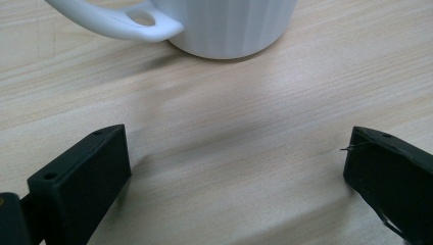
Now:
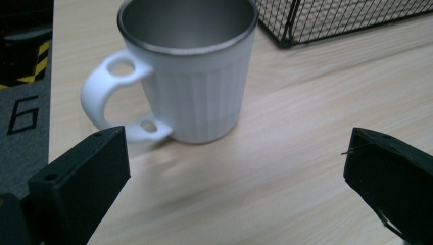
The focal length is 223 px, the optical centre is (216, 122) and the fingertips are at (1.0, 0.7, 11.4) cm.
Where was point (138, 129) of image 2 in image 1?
[121, 17]
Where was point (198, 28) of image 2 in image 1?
out of view
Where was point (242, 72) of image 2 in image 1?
out of view
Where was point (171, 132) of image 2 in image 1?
[180, 30]
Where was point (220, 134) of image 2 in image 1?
[259, 47]
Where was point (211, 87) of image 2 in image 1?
out of view
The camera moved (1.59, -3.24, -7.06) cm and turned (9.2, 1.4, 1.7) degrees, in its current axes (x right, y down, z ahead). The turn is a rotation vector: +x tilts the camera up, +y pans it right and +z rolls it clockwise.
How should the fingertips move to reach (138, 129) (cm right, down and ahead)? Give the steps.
In image 1: (121, 17)
Lens distortion: small
Corrected for the turn = (121, 17) rotated by (-9.2, -1.4, -1.7) degrees = (118, 60)
Disparity in y = 60 - 129 = -69 px
Pixels from centre = 60 - 122 = -62 px
Depth = (focal length * move down - pixels from centre * move ahead) / disparity = (223 * (-3.24) - (-62) * (-7.06)) / (-69) = (-722.52 - 437.72) / (-69) = -1160.24 / (-69) = 16.8 cm
Right of the camera = (x - centre x) * depth / focal length = (138 - 216) * 16.8 / 223 = -5.9 cm
Down from the camera = (y - centre y) * depth / focal length = (129 - 122) * 16.8 / 223 = 0.5 cm
Offset = (right, down, depth) - fingertips = (-5.9, 0.5, 16.8) - (1.0, 0.7, 11.4) = (-6.9, -0.2, 5.4) cm
Between the fingers? no
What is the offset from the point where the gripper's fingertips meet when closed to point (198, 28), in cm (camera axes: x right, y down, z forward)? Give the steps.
In image 1: out of view, so can't triangulate
Estimated depth: about 16.5 cm
Right of the camera = (x - centre x) * depth / focal length = (198 - 216) * 16.5 / 223 = -1.3 cm
Down from the camera = (y - centre y) * depth / focal length = (28 - 122) * 16.5 / 223 = -7.0 cm
Offset = (right, down, depth) - fingertips = (-1.3, -7.0, 16.5) - (1.0, 0.7, 11.4) = (-2.3, -7.7, 5.1) cm
Between the fingers? no
